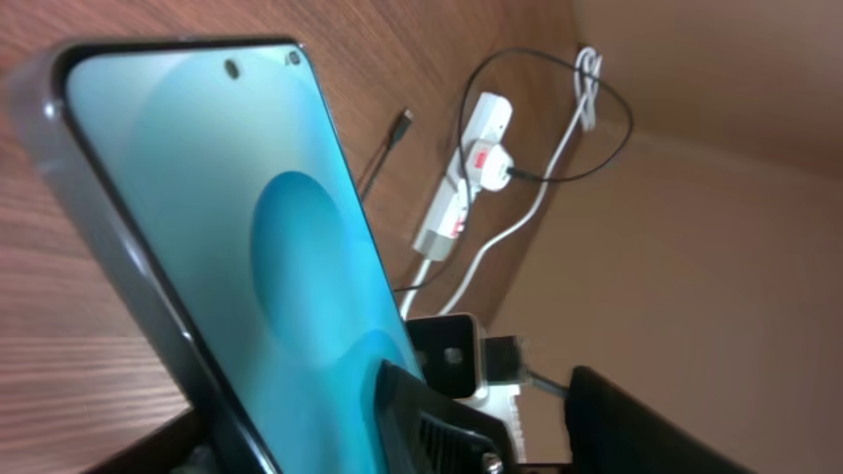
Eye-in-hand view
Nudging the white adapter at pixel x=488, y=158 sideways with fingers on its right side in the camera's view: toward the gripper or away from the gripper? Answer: toward the gripper
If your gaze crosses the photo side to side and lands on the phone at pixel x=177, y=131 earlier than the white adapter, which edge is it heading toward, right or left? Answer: right
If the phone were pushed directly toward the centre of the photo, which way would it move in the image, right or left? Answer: right
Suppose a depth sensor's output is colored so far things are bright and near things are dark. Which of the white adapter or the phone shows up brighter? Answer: the white adapter
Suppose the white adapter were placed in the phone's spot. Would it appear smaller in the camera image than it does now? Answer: no
